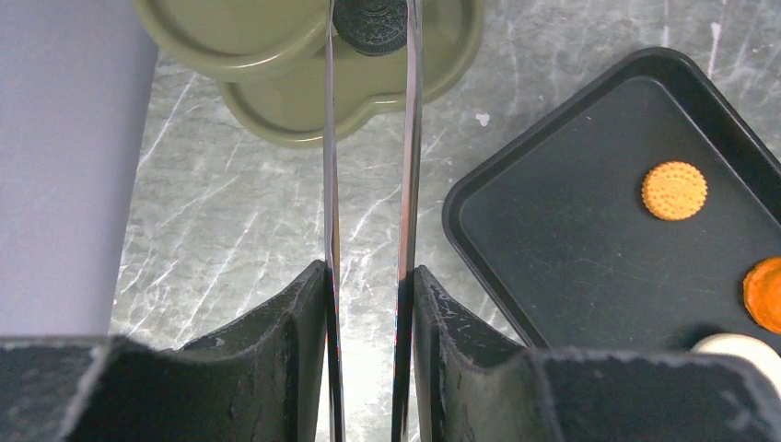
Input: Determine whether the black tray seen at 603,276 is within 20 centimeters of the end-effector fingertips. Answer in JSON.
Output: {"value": false}
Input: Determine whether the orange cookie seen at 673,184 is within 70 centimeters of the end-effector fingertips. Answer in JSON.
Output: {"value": true}
